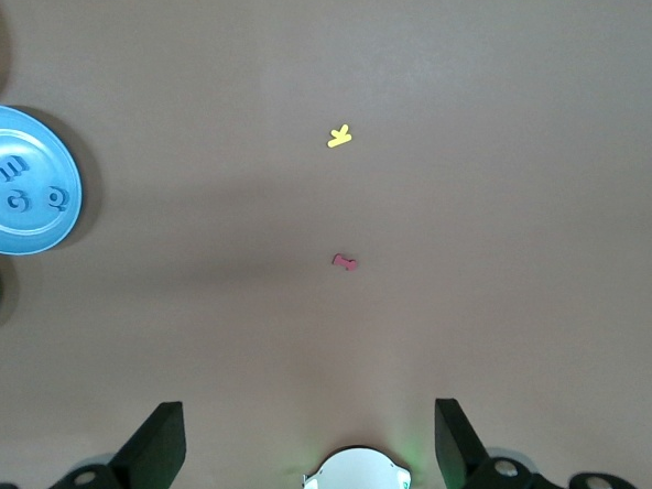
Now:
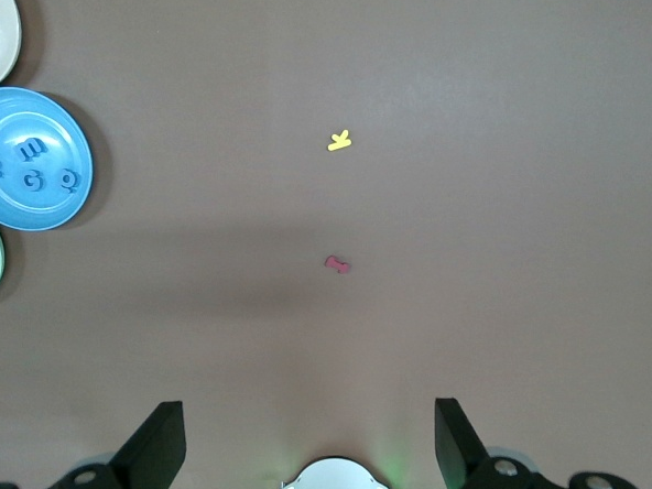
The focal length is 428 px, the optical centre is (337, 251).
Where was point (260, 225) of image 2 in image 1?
[263, 228]
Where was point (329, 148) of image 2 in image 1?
[329, 144]
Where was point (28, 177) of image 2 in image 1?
[11, 199]
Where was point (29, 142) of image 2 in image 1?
[7, 161]
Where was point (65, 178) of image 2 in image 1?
[52, 197]
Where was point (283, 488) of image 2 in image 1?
[306, 480]
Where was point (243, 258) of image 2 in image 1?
[248, 263]
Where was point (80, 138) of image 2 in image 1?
[63, 152]
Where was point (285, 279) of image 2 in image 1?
[293, 280]
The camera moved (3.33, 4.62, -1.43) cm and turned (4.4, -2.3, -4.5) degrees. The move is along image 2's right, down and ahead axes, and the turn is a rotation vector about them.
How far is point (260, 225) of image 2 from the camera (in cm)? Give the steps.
In image 1: (263, 228)
Lens distortion: small
Corrected for the turn = (263, 228) rotated by (-4.4, 2.3, 4.5) degrees = (281, 256)
Parallax in y = 256 − 225 = 31 px
Pixels from centre = 256 − 251 = 5 px
Depth = (focal length × move down − pixels from centre × move ahead) / parallax = (428 × 4.62 − 5 × (-1.43)) / 31 = (1977.36 − (-7.15)) / 31 = 1984.51 / 31 = 64.0 cm
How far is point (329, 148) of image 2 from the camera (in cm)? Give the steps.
In image 1: (329, 144)
Lens distortion: small
Corrected for the turn = (329, 144) rotated by (-4.4, 2.3, 4.5) degrees = (353, 179)
Parallax in y = 179 − 148 = 31 px
Pixels from centre = 179 − 251 = -72 px
Depth = (focal length × move down − pixels from centre × move ahead) / parallax = (428 × 4.62 − (-72) × (-1.43)) / 31 = (1977.36 − 102.96) / 31 = 1874.4 / 31 = 60.5 cm
